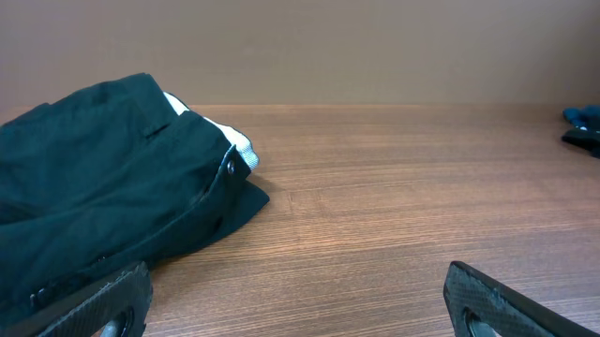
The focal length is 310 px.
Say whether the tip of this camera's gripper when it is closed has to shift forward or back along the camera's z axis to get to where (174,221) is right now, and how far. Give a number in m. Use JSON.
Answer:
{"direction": "forward", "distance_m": 0.152}

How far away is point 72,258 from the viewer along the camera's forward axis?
0.199m

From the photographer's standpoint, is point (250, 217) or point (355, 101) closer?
point (250, 217)

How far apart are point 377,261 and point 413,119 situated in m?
0.380

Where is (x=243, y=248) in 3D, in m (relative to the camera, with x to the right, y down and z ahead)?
(-0.058, 0.081, 0.310)

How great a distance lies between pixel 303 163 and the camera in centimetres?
44.5

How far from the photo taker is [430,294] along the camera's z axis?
28.1 centimetres

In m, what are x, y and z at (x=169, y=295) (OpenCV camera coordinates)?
(-0.114, 0.109, 0.262)

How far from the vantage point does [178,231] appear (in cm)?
25.2

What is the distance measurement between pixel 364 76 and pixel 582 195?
0.399 meters

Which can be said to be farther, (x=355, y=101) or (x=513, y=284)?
(x=355, y=101)

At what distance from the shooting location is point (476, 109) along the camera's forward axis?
2.189 feet

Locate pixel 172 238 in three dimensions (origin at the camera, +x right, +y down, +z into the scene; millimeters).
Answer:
(-105, 57, 250)

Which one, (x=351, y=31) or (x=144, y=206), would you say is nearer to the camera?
(x=144, y=206)

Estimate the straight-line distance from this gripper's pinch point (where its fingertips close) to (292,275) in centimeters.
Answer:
20.3

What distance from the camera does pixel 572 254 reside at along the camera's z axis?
33.7cm

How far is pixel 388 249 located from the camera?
12.73 inches

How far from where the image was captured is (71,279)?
199 mm

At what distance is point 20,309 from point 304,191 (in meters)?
0.278

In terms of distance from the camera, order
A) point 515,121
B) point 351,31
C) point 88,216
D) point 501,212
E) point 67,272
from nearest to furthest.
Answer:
1. point 67,272
2. point 88,216
3. point 501,212
4. point 351,31
5. point 515,121

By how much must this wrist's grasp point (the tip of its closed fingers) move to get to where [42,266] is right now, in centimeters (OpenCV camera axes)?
(-16.2, 2.8, 9.5)

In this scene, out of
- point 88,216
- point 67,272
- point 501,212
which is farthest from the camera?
point 501,212

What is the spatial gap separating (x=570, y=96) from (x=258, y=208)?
83.7 cm

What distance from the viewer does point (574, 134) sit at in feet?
1.806

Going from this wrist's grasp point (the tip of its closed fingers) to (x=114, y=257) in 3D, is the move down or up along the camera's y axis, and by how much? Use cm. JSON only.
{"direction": "down", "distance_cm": 3.0}

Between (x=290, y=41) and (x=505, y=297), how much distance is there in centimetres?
54.8

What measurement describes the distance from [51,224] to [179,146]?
11.8cm
